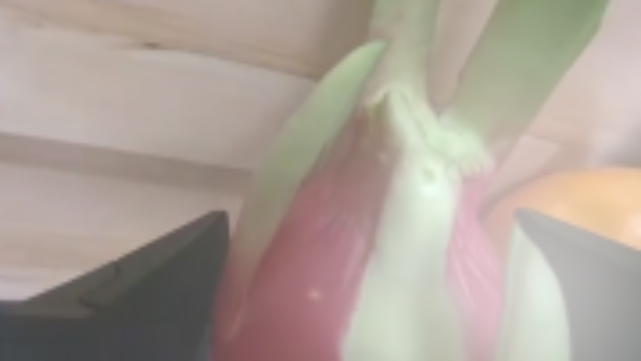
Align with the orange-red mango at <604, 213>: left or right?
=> Right
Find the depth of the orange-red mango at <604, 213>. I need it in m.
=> 0.114 m
